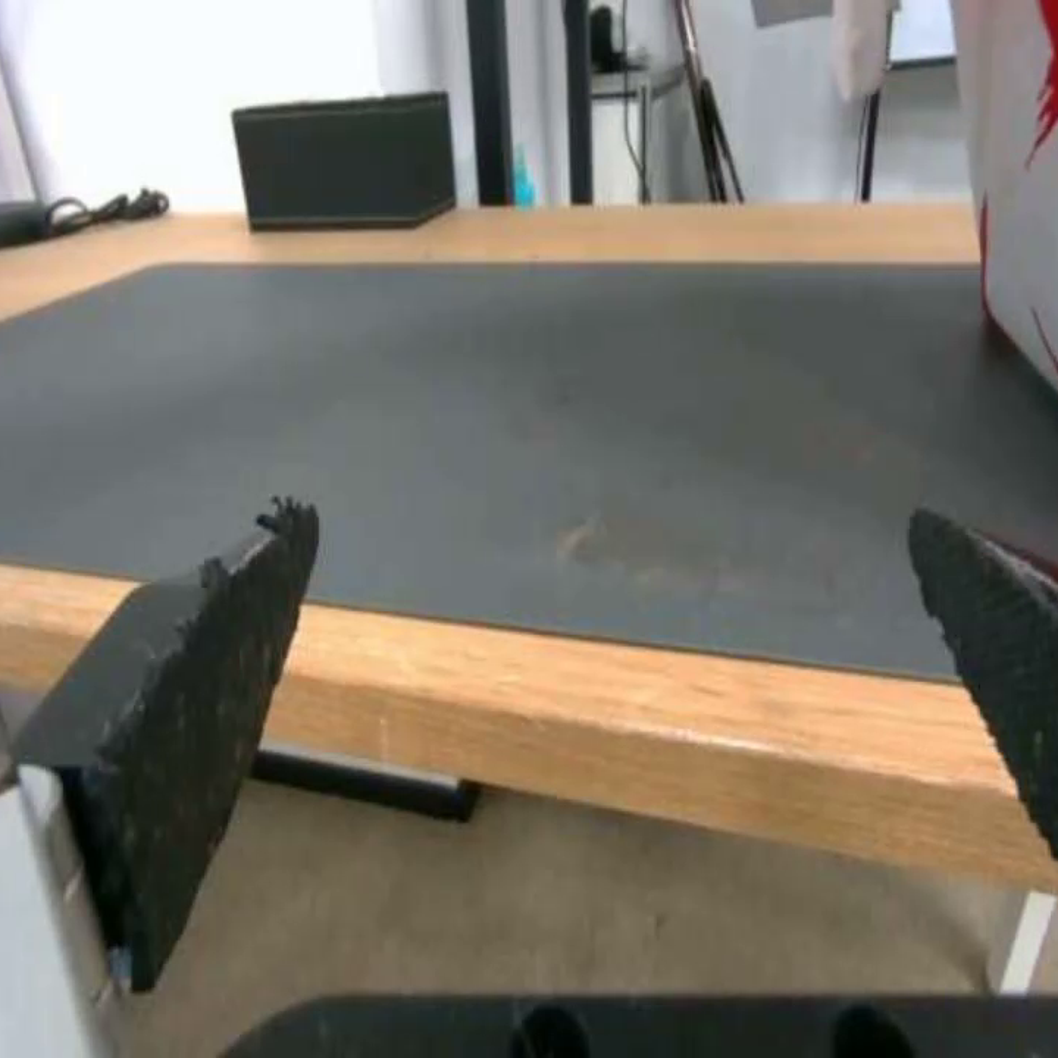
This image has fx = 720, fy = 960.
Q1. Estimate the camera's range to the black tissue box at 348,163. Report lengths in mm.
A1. Roughly 735 mm from the viewpoint.

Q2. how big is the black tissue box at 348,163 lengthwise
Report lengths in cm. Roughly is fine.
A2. 22 cm, roughly.

